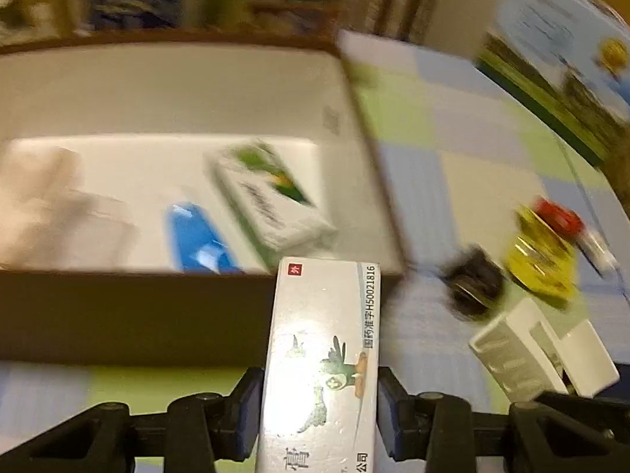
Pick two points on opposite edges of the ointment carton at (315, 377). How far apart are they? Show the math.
Real span ~ 3.4 cm
Edge pixels: (265, 375), (375, 380)
Span in the image = sqrt((375 - 265)**2 + (380 - 375)**2) = 110 px
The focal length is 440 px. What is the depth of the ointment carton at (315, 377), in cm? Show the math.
Distance = focal length * real span / span in the image = 440 * 3.4 / 110 = 13.6 cm
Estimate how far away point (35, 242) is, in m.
0.28
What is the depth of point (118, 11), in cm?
32.6
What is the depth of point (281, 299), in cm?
14.4
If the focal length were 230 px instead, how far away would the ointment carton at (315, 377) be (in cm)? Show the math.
Distance = focal length * real span / span in the image = 230 * 3.4 / 110 = 7.1 cm
